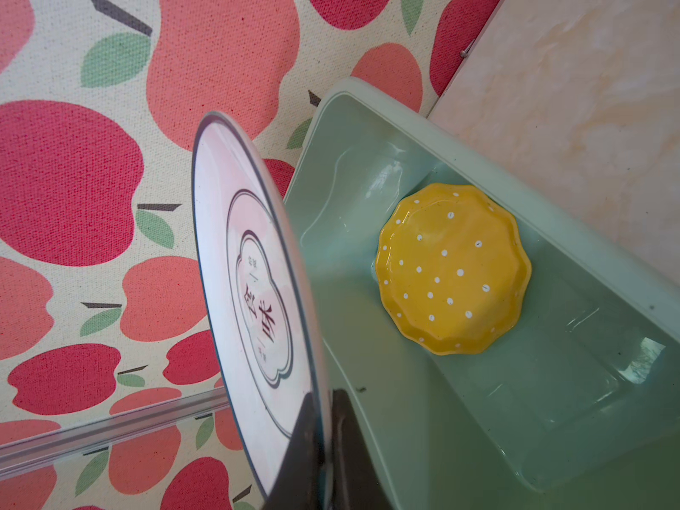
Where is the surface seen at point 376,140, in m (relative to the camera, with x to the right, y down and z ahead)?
(0.039, -0.119, 0.312)

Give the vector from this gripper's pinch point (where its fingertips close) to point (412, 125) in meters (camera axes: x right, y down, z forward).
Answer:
(0.055, -0.129, 0.097)

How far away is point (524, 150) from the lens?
0.317 metres

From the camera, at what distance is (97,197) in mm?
295

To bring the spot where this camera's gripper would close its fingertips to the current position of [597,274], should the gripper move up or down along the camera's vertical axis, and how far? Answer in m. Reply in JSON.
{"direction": "up", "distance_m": 0.039}

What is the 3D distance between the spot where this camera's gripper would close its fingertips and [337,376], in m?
0.232

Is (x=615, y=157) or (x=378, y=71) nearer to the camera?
(x=615, y=157)

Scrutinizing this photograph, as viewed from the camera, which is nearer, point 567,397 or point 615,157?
point 615,157

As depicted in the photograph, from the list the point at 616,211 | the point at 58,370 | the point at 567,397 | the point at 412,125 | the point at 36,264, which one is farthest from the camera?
the point at 58,370

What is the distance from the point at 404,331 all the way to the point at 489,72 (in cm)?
32.0

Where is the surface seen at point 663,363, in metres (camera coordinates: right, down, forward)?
(0.256, 0.080, 0.246)

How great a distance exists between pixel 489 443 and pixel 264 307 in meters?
0.330

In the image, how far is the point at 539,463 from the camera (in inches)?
12.20

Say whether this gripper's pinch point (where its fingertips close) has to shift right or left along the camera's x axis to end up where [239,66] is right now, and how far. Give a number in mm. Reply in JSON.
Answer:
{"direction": "left", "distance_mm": 96}

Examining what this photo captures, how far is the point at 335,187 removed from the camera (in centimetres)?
33.5

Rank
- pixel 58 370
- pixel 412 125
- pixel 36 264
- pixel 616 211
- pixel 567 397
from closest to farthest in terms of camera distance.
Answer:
1. pixel 412 125
2. pixel 616 211
3. pixel 567 397
4. pixel 36 264
5. pixel 58 370

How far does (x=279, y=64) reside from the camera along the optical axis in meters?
0.293

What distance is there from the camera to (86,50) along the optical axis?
0.719 feet

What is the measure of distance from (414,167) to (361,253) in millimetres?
141

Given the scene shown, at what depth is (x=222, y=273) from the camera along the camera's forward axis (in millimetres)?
184

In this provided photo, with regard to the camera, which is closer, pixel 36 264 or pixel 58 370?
pixel 36 264

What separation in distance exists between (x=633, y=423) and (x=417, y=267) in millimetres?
231

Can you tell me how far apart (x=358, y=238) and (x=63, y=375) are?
1.658ft

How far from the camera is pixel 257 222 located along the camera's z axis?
12.6 cm

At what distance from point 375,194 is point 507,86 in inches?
7.21

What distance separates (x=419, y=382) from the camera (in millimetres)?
359

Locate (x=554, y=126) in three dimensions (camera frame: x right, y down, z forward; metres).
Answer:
(0.216, -0.122, 0.297)
